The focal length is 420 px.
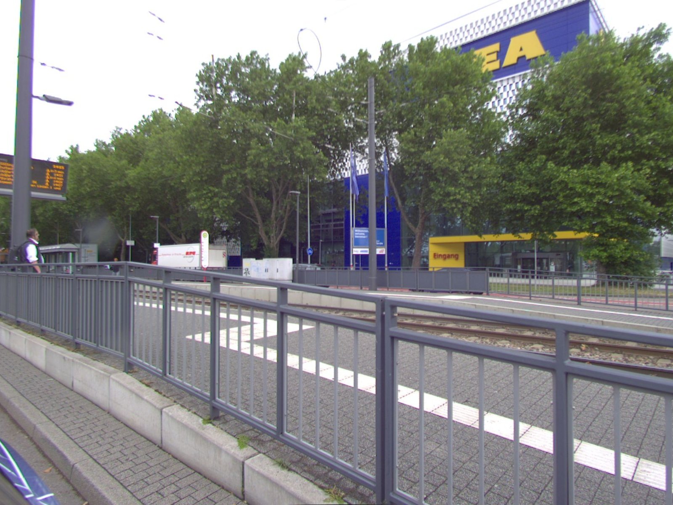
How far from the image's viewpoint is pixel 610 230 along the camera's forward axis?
26377mm

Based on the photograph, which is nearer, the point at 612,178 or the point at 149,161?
the point at 612,178

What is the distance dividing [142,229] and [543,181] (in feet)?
167

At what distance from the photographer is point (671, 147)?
23.9 metres

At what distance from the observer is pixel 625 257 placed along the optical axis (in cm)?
2555

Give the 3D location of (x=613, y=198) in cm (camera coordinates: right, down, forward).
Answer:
(1709, -326, 2555)

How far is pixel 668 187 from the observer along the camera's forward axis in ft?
80.0

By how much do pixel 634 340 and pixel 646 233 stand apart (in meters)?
23.8

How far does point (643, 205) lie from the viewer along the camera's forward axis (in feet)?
77.5

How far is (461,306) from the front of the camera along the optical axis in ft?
38.2

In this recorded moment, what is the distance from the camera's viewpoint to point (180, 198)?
49.3 metres

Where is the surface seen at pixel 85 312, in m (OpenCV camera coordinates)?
(-2.64, 0.61, 4.47)

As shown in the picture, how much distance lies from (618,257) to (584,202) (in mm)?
4223

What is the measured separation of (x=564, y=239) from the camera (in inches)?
1847

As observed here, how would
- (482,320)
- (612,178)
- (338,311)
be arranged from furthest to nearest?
(612,178)
(338,311)
(482,320)

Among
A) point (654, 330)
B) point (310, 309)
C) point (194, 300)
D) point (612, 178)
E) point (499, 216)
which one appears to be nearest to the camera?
point (654, 330)

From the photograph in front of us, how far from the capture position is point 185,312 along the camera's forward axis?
25.1ft

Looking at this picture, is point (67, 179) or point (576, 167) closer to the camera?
point (67, 179)

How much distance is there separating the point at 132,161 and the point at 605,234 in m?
52.5

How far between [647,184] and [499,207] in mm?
10993

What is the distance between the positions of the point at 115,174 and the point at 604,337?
163 ft

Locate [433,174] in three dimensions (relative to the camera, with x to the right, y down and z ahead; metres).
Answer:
(7.69, -5.97, 32.91)
